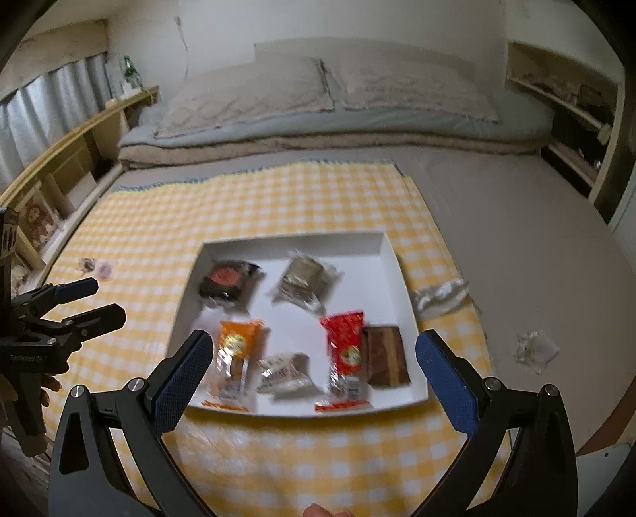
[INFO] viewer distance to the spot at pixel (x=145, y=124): 776 mm
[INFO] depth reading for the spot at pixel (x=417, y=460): 195 mm
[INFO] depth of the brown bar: 284 mm
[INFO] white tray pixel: (x=392, y=254)
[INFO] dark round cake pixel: (x=227, y=280)
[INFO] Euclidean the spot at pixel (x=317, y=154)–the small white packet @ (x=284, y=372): 669 mm
